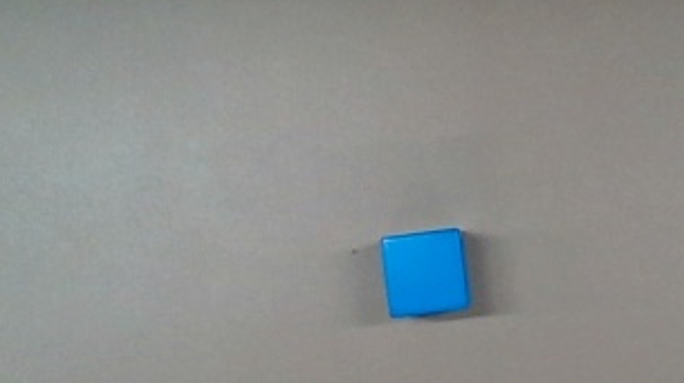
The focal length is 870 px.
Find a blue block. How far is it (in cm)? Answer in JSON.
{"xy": [427, 281], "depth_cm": 52.9}
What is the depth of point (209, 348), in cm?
58.5
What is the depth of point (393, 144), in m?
0.58
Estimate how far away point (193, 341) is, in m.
0.58
